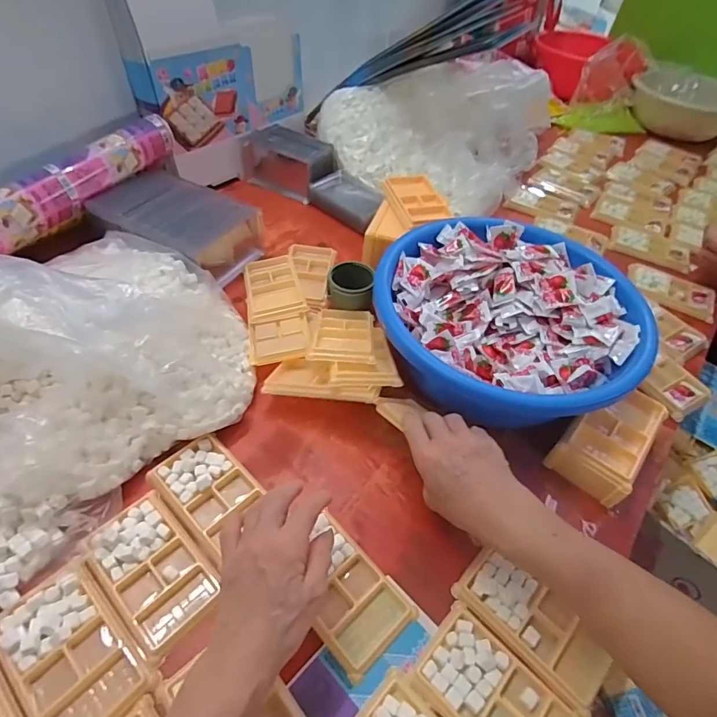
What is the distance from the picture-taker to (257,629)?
0.29m

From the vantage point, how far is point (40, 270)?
43.5 centimetres

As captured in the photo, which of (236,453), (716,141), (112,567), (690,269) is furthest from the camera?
(716,141)

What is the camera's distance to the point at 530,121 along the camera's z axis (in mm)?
1110

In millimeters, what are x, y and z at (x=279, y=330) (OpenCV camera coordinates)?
(-106, -37, 614)

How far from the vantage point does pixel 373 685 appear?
1.255ft

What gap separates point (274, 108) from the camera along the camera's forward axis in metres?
0.88

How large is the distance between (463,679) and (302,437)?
0.915 feet

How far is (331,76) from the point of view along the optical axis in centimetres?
111.5

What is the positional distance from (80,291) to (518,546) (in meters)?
0.45

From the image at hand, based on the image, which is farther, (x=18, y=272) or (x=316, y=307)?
(x=316, y=307)

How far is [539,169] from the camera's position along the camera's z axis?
101.3cm

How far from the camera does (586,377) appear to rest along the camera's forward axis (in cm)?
51.3

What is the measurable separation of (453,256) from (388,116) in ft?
1.42

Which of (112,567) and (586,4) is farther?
(586,4)

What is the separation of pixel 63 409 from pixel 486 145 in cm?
94.7

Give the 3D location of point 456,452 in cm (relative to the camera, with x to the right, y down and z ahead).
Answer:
(8.7, 8.4, 40.6)

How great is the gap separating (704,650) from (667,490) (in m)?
0.41

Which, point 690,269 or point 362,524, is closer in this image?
point 362,524

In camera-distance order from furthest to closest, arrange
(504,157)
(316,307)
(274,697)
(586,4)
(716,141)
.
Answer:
1. (586,4)
2. (716,141)
3. (504,157)
4. (316,307)
5. (274,697)

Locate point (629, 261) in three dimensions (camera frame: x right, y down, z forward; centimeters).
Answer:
(48.5, -17.3, 81.7)

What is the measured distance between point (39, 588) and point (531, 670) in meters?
0.43

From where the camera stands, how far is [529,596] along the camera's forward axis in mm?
426
